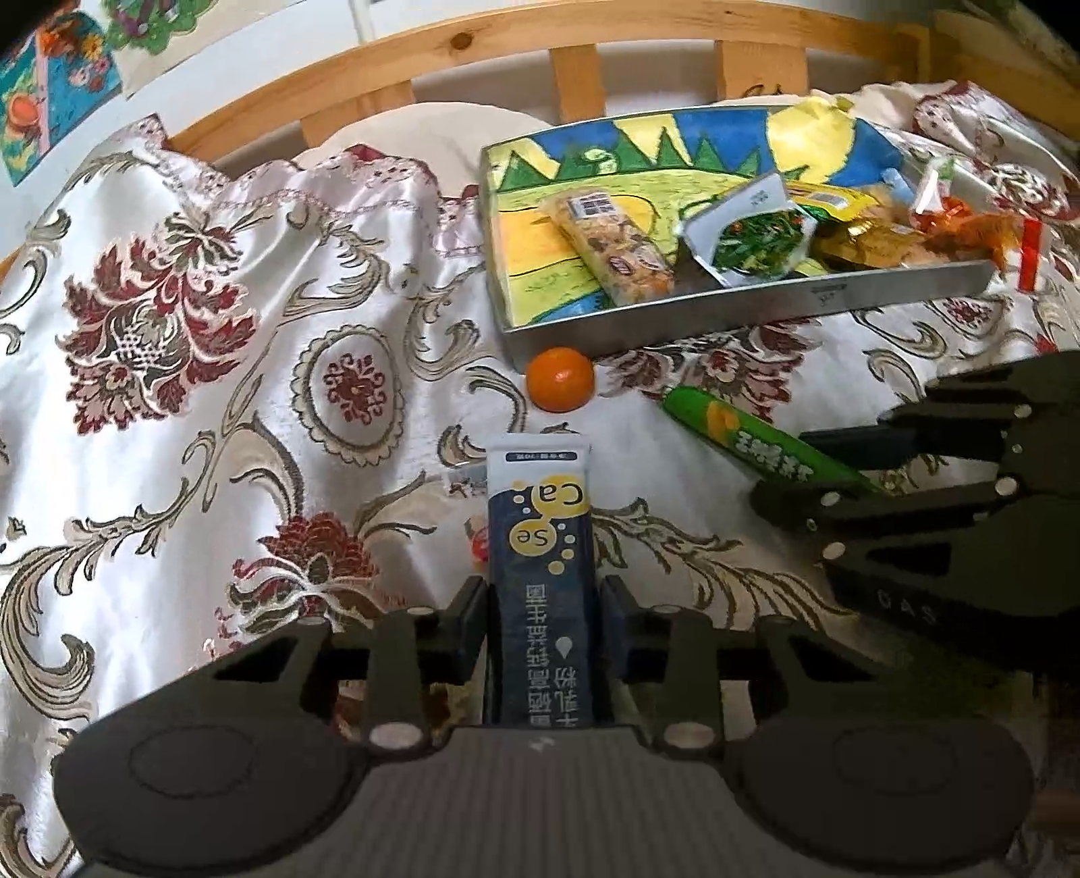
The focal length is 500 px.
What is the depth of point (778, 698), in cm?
6.7
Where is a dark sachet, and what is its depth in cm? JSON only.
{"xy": [540, 540], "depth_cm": 15.7}
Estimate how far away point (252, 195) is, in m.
0.31
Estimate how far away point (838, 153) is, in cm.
33.0
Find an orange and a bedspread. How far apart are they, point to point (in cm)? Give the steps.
Orange: at (559, 377), depth ≈ 23.1 cm
Bedspread: at (202, 404), depth ≈ 24.4 cm
Gap in the image plane ≈ 20.9 cm
Depth gap = 24.4 - 23.1 = 1.3 cm
Straight-line distance = √(gap in the image plane² + depth gap²) = √(20.9² + 1.3²) = 20.9 cm
